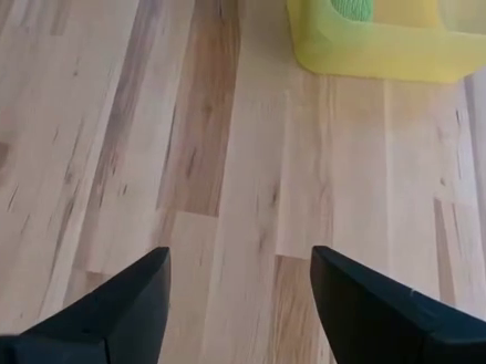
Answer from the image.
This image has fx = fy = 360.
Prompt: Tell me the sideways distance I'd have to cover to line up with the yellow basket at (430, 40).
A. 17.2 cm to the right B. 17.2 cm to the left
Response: A

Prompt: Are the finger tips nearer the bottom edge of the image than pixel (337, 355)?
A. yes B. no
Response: B

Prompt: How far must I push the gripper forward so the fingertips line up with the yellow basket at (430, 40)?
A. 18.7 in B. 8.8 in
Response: B

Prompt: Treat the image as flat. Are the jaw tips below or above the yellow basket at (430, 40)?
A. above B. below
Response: B

